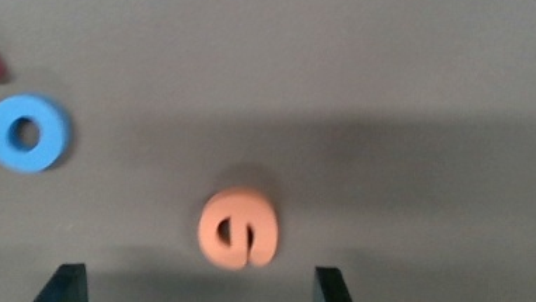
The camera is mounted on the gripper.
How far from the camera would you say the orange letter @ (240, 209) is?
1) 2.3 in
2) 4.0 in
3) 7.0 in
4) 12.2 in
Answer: 3)
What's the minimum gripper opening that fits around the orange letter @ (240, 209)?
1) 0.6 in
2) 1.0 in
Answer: 2)
